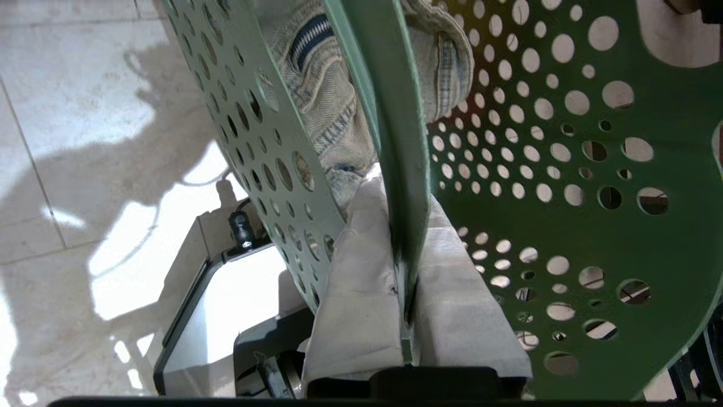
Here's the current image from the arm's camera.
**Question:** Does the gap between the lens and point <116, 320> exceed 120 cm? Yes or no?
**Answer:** No.

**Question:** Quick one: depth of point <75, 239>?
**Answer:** Approximately 62.9 cm.

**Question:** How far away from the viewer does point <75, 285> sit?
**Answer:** It's 63.3 cm away.

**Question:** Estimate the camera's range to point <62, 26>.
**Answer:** Approximately 59.4 cm.

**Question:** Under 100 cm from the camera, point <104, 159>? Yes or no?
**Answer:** Yes.

